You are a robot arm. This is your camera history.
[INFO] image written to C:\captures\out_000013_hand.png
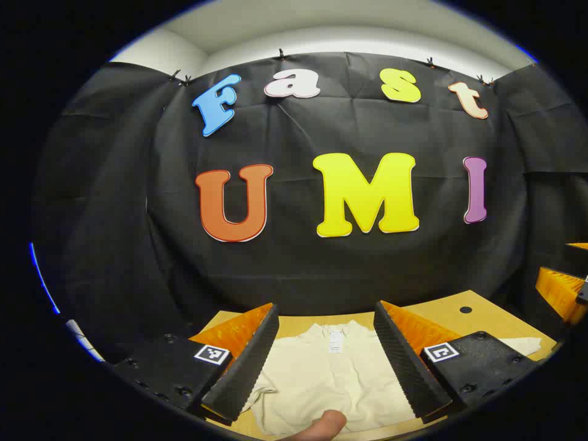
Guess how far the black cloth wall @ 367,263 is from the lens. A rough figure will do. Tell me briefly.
Around 59 centimetres.
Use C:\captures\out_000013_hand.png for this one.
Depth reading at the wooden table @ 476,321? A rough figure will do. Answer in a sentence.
The wooden table @ 476,321 sits about 34 centimetres away.
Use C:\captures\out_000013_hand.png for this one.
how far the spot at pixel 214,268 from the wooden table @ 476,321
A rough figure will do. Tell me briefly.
roughly 97 centimetres
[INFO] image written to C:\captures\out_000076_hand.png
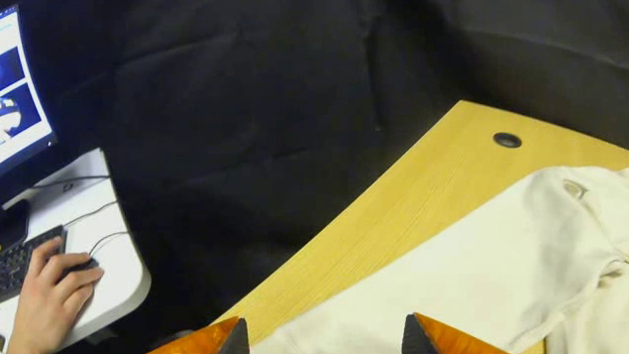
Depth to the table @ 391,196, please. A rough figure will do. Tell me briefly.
40 centimetres.
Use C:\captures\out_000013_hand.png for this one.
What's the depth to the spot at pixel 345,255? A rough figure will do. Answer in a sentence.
It's 60 centimetres away.
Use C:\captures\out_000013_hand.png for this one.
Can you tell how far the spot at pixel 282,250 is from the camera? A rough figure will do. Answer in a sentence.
I'd estimate 64 centimetres.
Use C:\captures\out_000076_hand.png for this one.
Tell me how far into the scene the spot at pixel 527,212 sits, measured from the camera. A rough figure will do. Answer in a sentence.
It's about 32 centimetres away.
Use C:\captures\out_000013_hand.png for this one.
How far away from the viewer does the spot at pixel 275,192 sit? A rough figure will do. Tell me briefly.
About 64 centimetres.
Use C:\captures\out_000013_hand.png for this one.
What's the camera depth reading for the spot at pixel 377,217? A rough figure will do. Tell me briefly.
Estimated at 57 centimetres.
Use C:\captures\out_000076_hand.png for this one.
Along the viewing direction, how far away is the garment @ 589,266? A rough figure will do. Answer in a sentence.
The garment @ 589,266 sits about 21 centimetres away.
